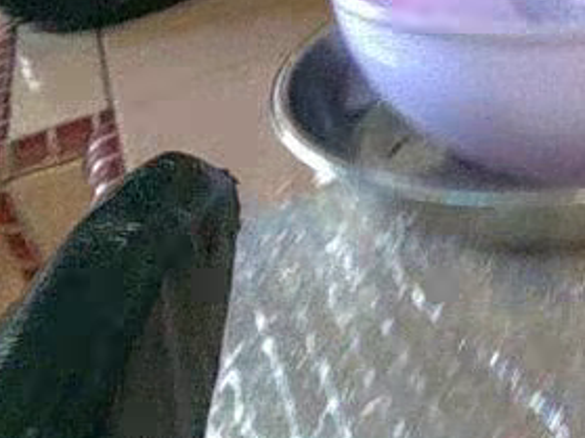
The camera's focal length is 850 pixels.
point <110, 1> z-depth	0.443 meters
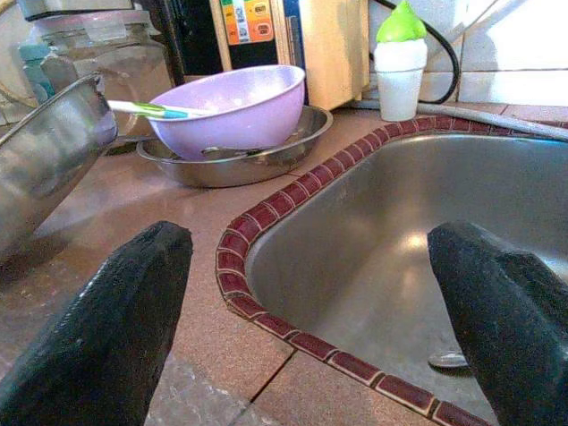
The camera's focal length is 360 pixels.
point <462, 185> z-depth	0.389 meters
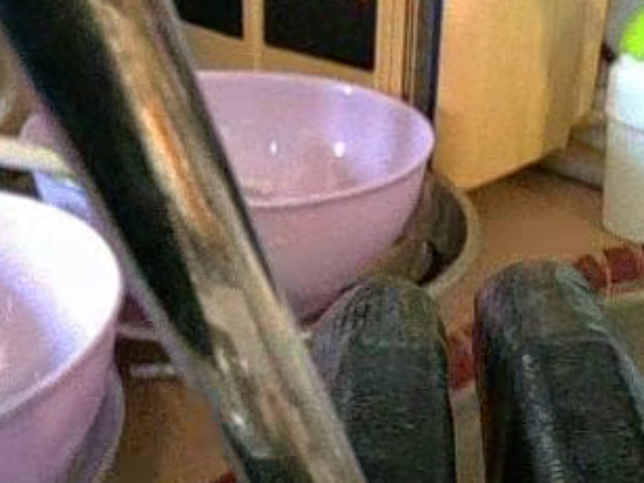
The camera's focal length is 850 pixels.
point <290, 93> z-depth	0.357 meters
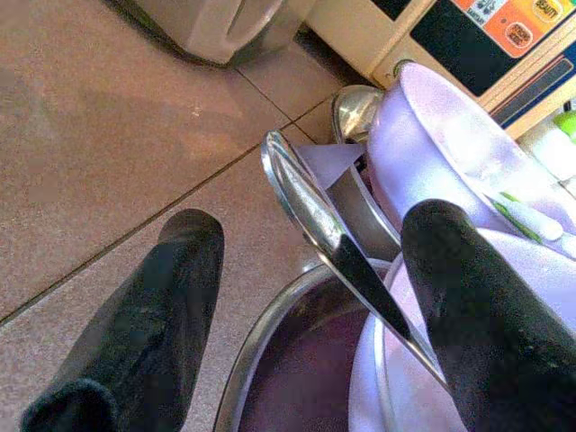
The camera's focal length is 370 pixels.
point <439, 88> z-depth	0.225 meters
